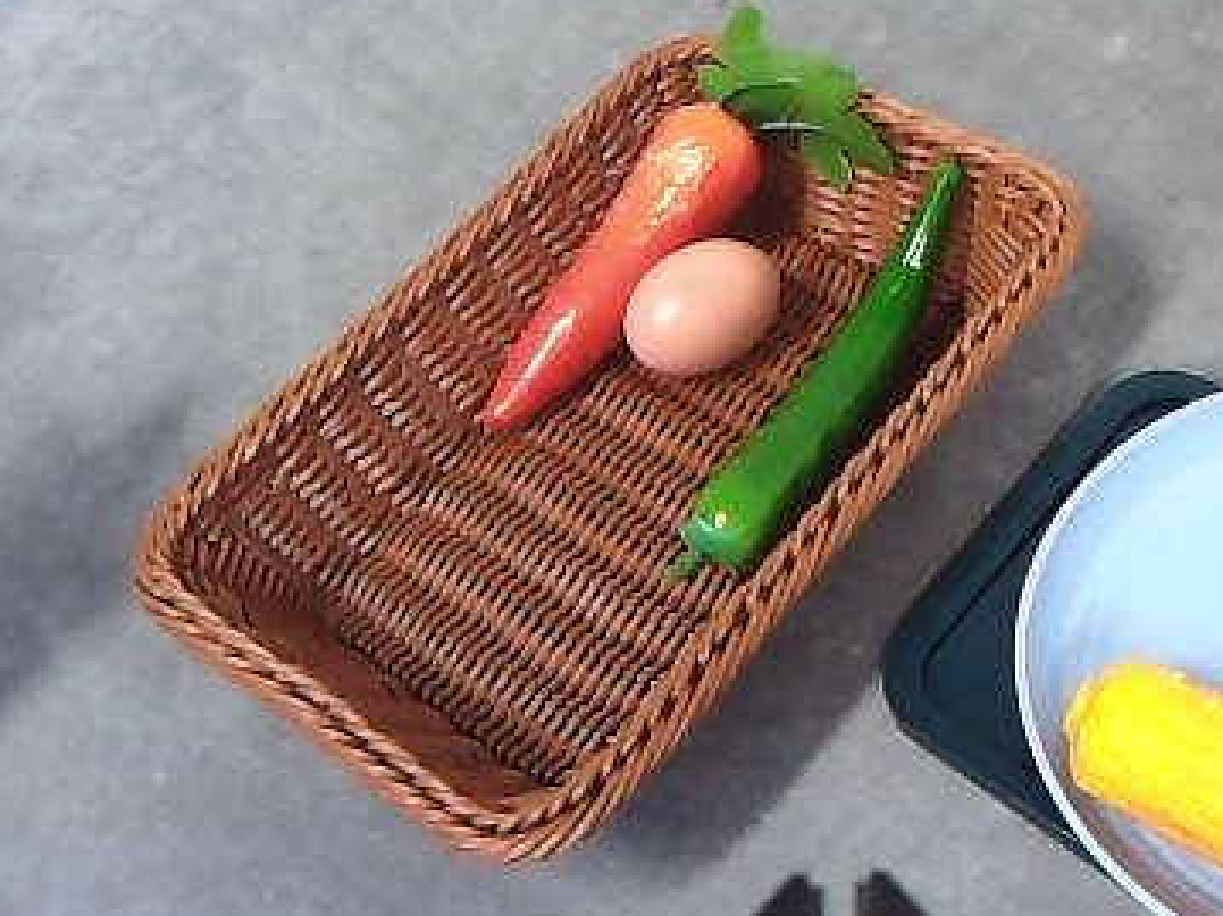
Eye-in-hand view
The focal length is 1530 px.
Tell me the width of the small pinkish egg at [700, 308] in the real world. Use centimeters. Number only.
5.7
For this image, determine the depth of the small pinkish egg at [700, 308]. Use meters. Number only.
0.526
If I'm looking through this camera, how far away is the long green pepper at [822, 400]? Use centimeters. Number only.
50.9
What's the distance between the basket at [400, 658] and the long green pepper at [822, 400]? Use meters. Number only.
0.166
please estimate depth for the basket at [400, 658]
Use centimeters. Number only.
51.5
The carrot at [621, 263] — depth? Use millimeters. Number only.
544
